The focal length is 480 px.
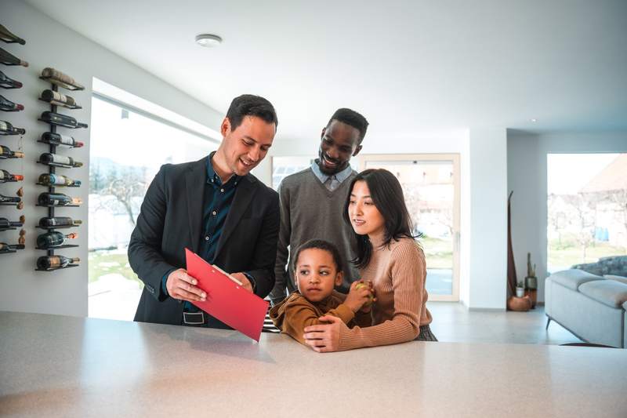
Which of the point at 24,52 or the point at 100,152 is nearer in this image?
the point at 24,52

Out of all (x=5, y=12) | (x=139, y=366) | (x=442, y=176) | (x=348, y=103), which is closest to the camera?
(x=139, y=366)

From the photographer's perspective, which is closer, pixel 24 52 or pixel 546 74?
pixel 24 52

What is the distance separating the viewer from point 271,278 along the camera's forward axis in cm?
168

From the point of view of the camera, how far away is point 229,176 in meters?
1.72

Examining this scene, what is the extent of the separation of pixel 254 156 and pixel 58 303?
2.54 m

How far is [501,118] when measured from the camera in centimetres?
637

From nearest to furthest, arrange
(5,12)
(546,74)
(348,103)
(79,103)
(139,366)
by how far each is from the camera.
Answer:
(139,366) → (5,12) → (79,103) → (546,74) → (348,103)

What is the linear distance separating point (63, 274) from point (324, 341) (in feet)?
9.36

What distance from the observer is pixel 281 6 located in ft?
9.86

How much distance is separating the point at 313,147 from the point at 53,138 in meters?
5.58

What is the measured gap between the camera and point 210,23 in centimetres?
329

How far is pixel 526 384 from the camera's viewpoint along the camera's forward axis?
3.34ft

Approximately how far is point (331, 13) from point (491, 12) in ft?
3.34

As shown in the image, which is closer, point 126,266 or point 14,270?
point 14,270

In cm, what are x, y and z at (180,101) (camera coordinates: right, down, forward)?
(-146, -118, 524)

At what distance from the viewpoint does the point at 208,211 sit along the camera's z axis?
168 centimetres

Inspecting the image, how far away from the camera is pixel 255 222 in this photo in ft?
5.54

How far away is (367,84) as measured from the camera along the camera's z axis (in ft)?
15.7

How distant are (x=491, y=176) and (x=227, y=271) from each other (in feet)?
20.1

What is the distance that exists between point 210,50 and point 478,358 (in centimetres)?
336

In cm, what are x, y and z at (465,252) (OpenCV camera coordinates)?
(234, 66, 734)

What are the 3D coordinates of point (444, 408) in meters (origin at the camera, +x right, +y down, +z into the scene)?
(0.24, 0.37, 0.88)
